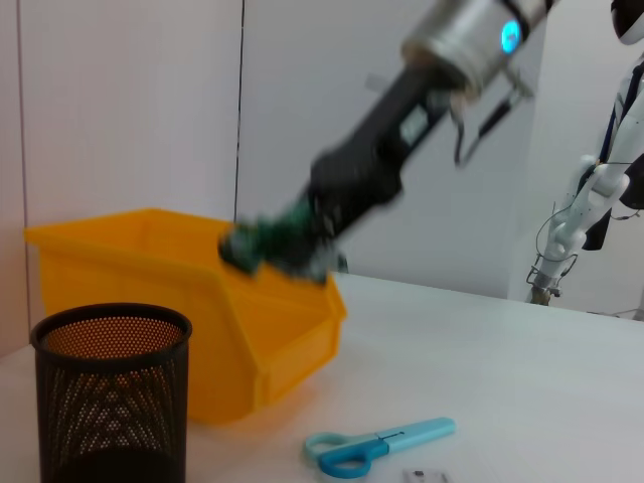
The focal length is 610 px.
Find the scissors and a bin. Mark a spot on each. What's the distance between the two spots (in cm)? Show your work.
Scissors: at (378, 445), depth ≈ 40.9 cm
Bin: at (152, 282), depth ≈ 42.6 cm
Offset across the image ≈ 18.8 cm
Depth offset = 42.6 − 40.9 = 1.7 cm
Distance = √(offset across the image² + depth offset²) = √(18.8² + 1.7²) = 18.9 cm
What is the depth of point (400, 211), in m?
0.837
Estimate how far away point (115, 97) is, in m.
0.620
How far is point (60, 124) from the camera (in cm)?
55.6
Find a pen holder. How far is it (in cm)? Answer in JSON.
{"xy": [110, 392], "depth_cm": 30.4}
